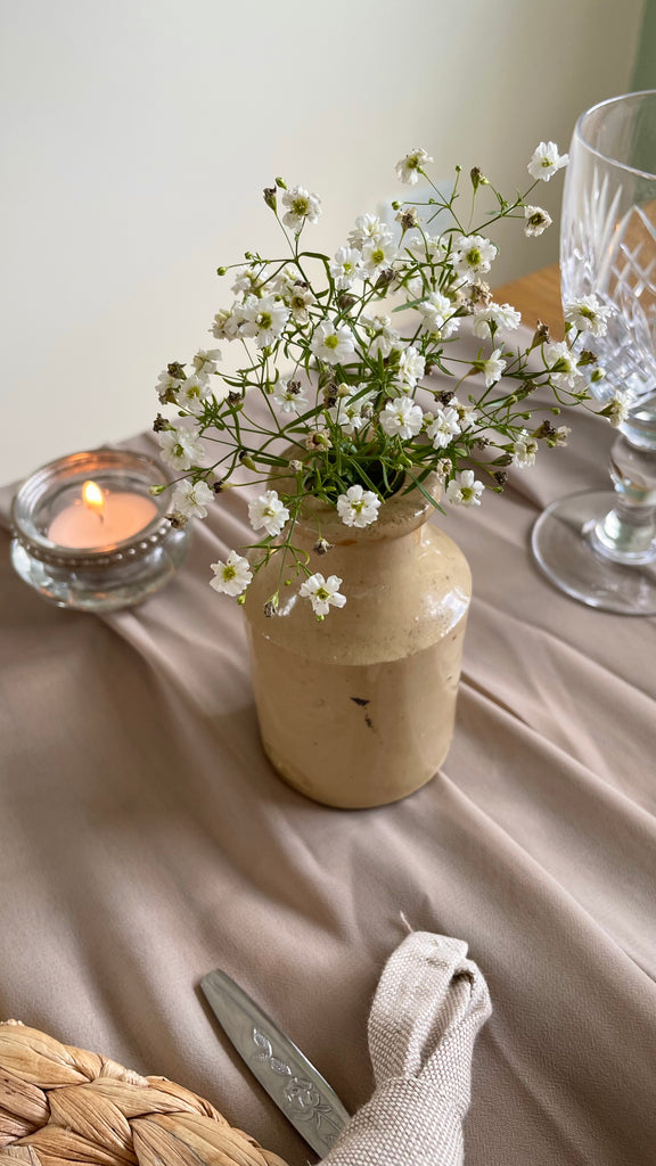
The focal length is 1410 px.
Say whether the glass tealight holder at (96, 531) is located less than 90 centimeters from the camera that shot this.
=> Yes.
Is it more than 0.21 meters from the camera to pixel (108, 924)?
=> Yes.
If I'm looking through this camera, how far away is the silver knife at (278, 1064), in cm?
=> Depth: 38.9 centimeters.
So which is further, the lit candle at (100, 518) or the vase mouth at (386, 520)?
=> My answer is the lit candle.
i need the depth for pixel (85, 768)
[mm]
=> It's roughly 474 millimeters from the lens.
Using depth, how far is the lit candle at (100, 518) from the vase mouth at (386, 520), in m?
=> Looks like 0.174 meters.
